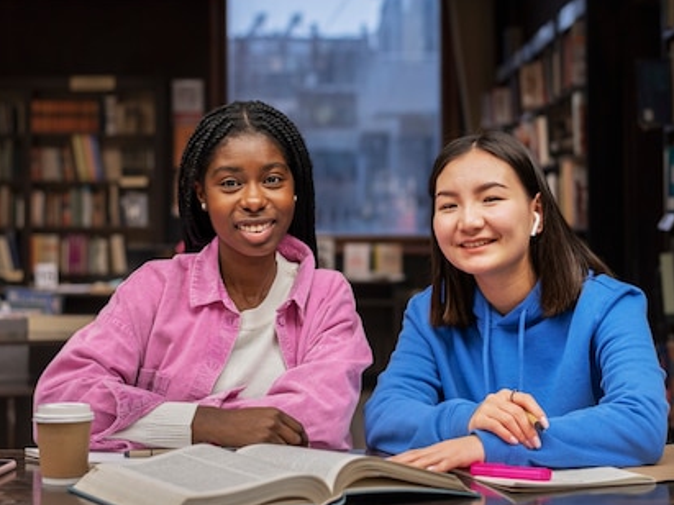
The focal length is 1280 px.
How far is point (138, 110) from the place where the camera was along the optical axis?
912 cm

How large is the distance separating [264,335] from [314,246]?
0.22m

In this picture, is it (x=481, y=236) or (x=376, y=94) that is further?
(x=376, y=94)

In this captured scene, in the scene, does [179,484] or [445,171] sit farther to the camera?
[445,171]

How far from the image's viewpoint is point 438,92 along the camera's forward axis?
941cm

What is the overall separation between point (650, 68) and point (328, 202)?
5008mm

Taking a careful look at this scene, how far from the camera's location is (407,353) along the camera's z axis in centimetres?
195

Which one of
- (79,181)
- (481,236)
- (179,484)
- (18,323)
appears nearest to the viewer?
(179,484)

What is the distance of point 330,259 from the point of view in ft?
25.8

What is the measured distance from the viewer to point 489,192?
6.01 ft

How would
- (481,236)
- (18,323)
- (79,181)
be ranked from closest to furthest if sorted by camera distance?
1. (481,236)
2. (18,323)
3. (79,181)

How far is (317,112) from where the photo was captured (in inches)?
374

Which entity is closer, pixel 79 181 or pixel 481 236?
pixel 481 236

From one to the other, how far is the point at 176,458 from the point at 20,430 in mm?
2500

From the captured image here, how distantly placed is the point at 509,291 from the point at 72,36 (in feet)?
25.9

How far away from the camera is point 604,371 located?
1790mm

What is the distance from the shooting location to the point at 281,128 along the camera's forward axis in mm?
2034

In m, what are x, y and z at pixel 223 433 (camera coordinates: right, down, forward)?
(-0.16, 0.25, 1.79)

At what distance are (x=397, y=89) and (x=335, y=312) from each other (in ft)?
24.9

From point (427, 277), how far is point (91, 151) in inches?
286

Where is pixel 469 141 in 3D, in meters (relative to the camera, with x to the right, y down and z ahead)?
(0.20, -0.17, 1.90)

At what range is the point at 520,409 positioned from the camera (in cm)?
163

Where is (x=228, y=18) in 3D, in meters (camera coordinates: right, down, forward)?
(-0.79, -1.71, 9.41)
